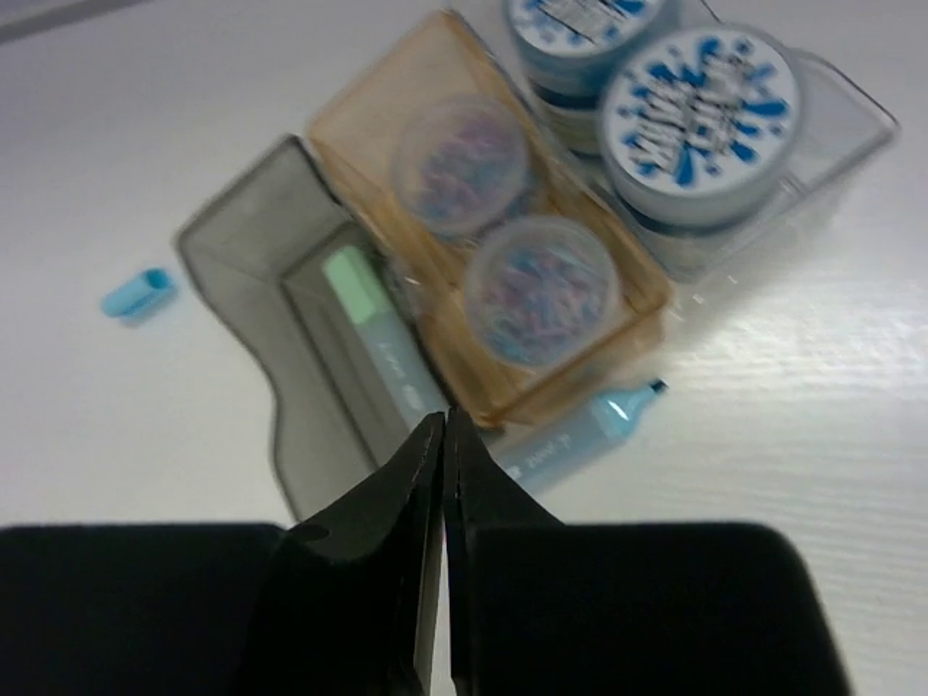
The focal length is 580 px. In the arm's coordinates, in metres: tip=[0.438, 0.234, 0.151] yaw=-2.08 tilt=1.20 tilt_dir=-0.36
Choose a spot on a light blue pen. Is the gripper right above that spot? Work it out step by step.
Light blue pen: at (589, 432)
Spot straight below the gripper: (551, 464)
Error right in the picture ≈ 0.019 m
Error up in the picture ≈ 0.012 m
Picture right, in the arm's axes = (cos(yaw), sin(yaw)) = (cos(-2.08), sin(-2.08)) = (-0.487, -0.873)
Picture up, in the arm's axes = (-sin(yaw), cos(yaw)) = (0.873, -0.487)
Move = error right * picture right + error up * picture up = 0.019 * (-0.487, -0.873) + 0.012 * (0.873, -0.487) = (0.001, -0.022) m
Goal = tip + move = (0.438, 0.234) + (0.001, -0.022) = (0.439, 0.212) m
Distance to move = sqrt(0.001^2 + (-0.022)^2) = 0.022 m
Lined up (within 0.02 m)? 0.022 >= 0.02, so no
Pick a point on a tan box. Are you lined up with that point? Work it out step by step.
Tan box: at (616, 342)
Spot straight below the gripper: (551, 464)
Error right in the picture ≈ 0.039 m
Error up in the picture ≈ 0.033 m
Picture right, in the arm's axes = (cos(yaw), sin(yaw)) = (cos(-2.08), sin(-2.08)) = (-0.487, -0.873)
Picture up, in the arm's axes = (-sin(yaw), cos(yaw)) = (0.873, -0.487)
Move = error right * picture right + error up * picture up = 0.039 * (-0.487, -0.873) + 0.033 * (0.873, -0.487) = (0.010, -0.050) m
Goal = tip + move = (0.438, 0.234) + (0.010, -0.050) = (0.448, 0.184) m
Distance to move = sqrt(0.010^2 + (-0.050)^2) = 0.051 m
Lined up (within 0.02 m)? 0.051 >= 0.02, so no
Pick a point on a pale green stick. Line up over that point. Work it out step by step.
Pale green stick: at (354, 279)
Spot straight below the gripper: (551, 464)
Error right in the picture ≈ -0.087 m
Error up in the picture ≈ 0.092 m
Picture right, in the arm's axes = (cos(yaw), sin(yaw)) = (cos(-2.08), sin(-2.08)) = (-0.487, -0.873)
Picture up, in the arm's axes = (-sin(yaw), cos(yaw)) = (0.873, -0.487)
Move = error right * picture right + error up * picture up = -0.087 * (-0.487, -0.873) + 0.092 * (0.873, -0.487) = (0.123, 0.031) m
Goal = tip + move = (0.438, 0.234) + (0.123, 0.031) = (0.561, 0.265) m
Distance to move = sqrt(0.123^2 + 0.031^2) = 0.127 m
Lined up to begin with (within 0.02 m)? 0.127 >= 0.02, so no
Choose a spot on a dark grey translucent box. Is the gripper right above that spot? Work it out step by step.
Dark grey translucent box: at (239, 283)
Spot straight below the gripper: (551, 464)
Error right in the picture ≈ -0.145 m
Error up in the picture ≈ 0.094 m
Picture right, in the arm's axes = (cos(yaw), sin(yaw)) = (cos(-2.08), sin(-2.08)) = (-0.487, -0.873)
Picture up, in the arm's axes = (-sin(yaw), cos(yaw)) = (0.873, -0.487)
Move = error right * picture right + error up * picture up = -0.145 * (-0.487, -0.873) + 0.094 * (0.873, -0.487) = (0.153, 0.081) m
Goal = tip + move = (0.438, 0.234) + (0.153, 0.081) = (0.591, 0.315) m
Distance to move = sqrt(0.153^2 + 0.081^2) = 0.173 m
Lined up (within 0.02 m)? 0.173 >= 0.02, so no
